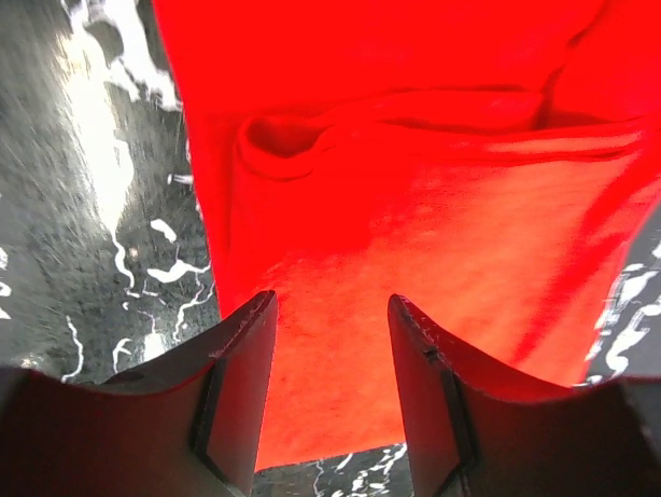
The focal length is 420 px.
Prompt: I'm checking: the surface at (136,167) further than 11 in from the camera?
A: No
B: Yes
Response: A

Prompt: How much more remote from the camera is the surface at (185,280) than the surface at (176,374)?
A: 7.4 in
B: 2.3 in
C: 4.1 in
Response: C

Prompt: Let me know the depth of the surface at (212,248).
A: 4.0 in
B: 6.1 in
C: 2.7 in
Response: B

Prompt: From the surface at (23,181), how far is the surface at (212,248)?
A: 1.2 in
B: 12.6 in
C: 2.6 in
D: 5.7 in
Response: C

